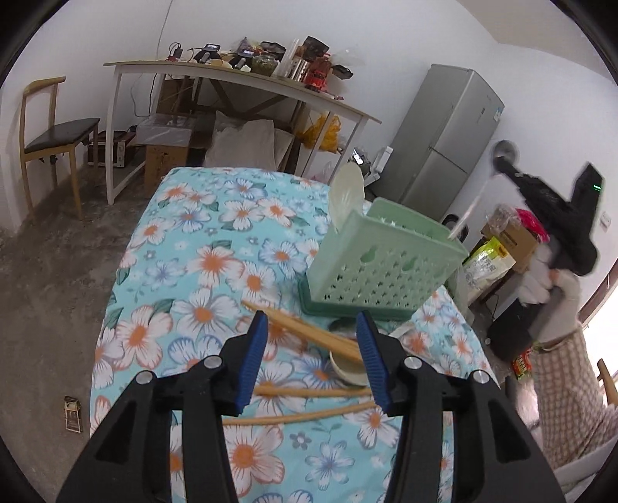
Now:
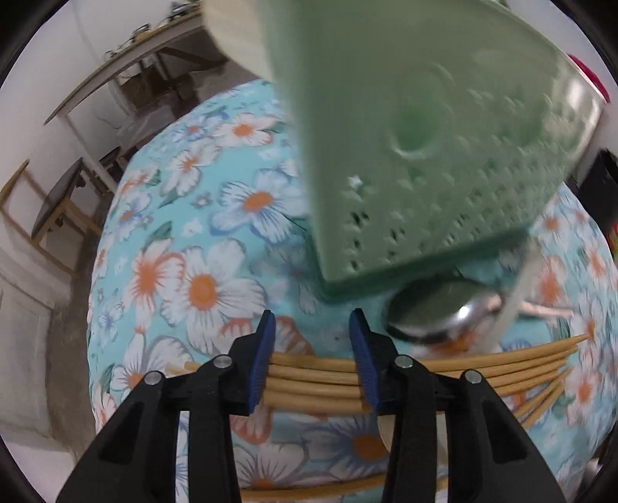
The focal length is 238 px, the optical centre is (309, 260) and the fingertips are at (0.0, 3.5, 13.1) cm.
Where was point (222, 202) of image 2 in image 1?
[264, 247]
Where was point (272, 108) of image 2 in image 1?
[294, 205]
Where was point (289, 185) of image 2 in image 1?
[297, 255]
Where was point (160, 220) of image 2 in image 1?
[223, 237]
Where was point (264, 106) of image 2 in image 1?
[289, 200]
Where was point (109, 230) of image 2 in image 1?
[159, 214]
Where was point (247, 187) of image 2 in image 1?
[278, 246]
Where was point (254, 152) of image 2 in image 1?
[282, 229]
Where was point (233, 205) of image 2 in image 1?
[270, 252]
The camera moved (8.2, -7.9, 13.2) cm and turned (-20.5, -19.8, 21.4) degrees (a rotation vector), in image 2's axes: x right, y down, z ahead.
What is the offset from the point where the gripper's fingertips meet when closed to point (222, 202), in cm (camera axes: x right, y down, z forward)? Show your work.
In image 1: (264, 247)
Lens distortion: small
Corrected for the turn = (264, 247) rotated by (20.5, 19.8, -21.4) degrees = (327, 161)
Parallax in x = 327 - 222 = 105 px
Pixels from centre = 327 - 309 = 18 px
Depth = (focal length · move right - pixels from centre · move ahead) / parallax = (238 · 8.2 - 18 · 13.2) / 105 = (1951.6 - 237.6) / 105 = 1714 / 105 = 16.3 cm
Right of the camera ≈ -6.4 cm
Down from the camera ≈ -4.2 cm
Offset = (right, down, depth) - fingertips = (-6.4, -4.2, 16.3) - (0.0, 3.5, 13.1) = (-6.4, -7.7, 3.2) cm
Would closing now pinch that exact spot? no
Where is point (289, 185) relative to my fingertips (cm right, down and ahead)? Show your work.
In image 1: (297, 255)
Lens distortion: small
Corrected for the turn = (297, 255) rotated by (20.5, 19.8, -21.4) degrees = (364, 153)
Parallax in x = 364 - 289 = 75 px
Pixels from centre = 364 - 309 = 55 px
Depth = (focal length · move right - pixels from centre · move ahead) / parallax = (238 · 8.2 - 55 · 13.2) / 75 = (1951.6 - 726) / 75 = 1225.6 / 75 = 16.3 cm
Right of the camera ≈ -1.4 cm
Down from the camera ≈ -5.3 cm
Offset = (right, down, depth) - fingertips = (-1.4, -5.3, 16.3) - (0.0, 3.5, 13.1) = (-1.4, -8.8, 3.2) cm
Would closing now pinch that exact spot? no
